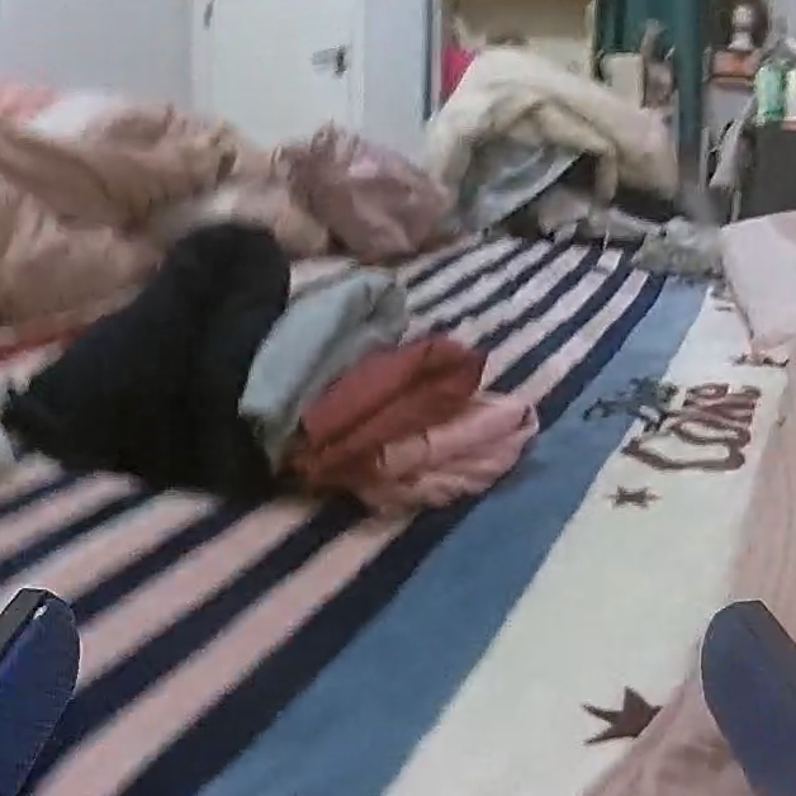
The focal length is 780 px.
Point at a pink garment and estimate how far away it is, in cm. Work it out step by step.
Pixel: (467, 453)
Opposite edges: (432, 427), (470, 496)
Size in pixels = sqrt((470 - 432)^2 + (496 - 427)^2) = 79 px
Real size: about 5.7 cm
Distance = focal length * real size / size in pixels = 780 * 5.7 / 79 = 56.3 cm
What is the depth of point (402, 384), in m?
0.532
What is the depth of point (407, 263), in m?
1.275
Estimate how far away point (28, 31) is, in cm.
265.2
